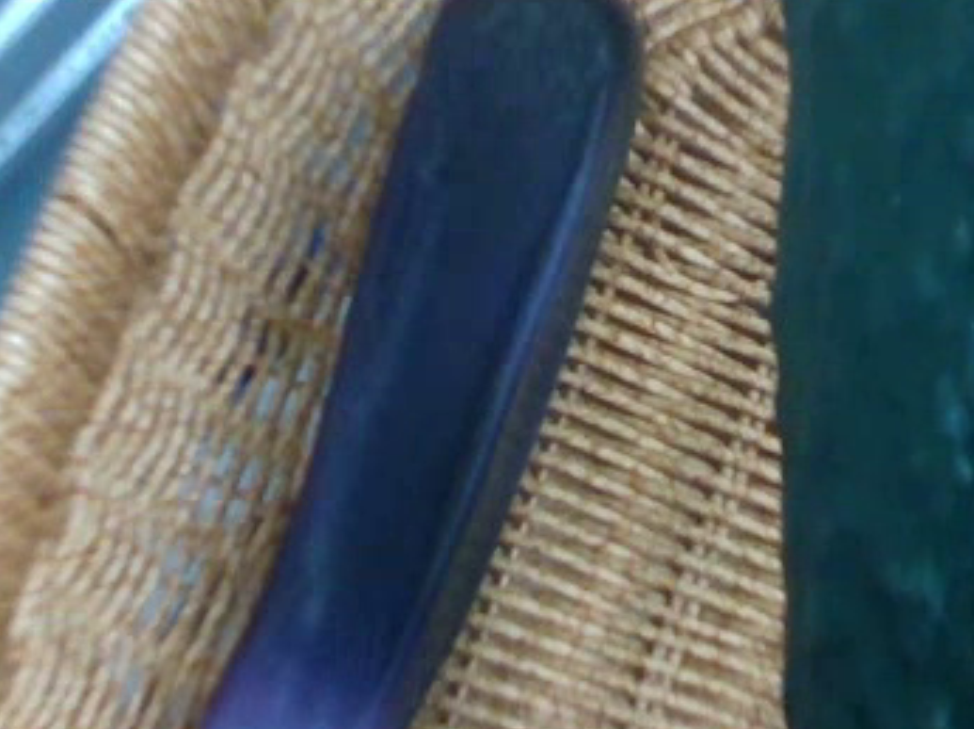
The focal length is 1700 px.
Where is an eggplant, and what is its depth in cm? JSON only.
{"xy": [391, 501], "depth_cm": 27.9}
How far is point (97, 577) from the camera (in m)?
0.278
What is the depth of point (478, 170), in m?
0.287
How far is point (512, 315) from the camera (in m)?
0.285
